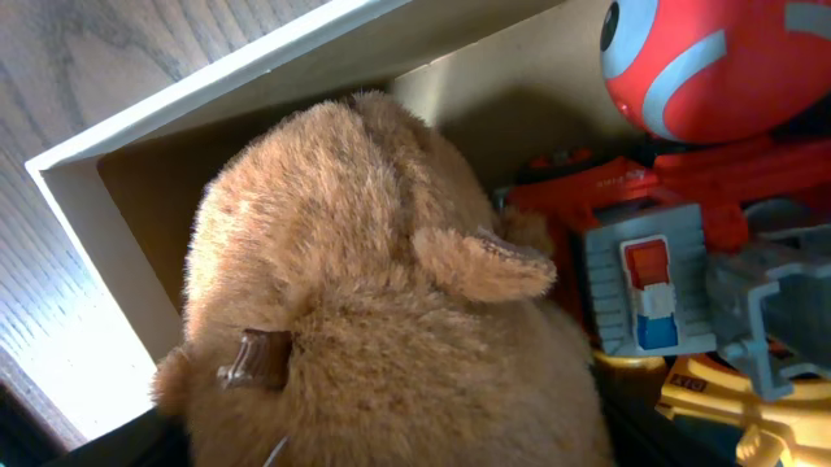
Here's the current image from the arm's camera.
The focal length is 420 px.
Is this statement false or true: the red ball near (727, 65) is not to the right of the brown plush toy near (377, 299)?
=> False.
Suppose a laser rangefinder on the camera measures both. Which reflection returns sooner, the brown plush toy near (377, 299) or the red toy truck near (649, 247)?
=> The brown plush toy.
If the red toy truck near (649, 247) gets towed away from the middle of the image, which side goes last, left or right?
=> Left.
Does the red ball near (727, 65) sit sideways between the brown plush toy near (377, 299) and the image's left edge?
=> No.
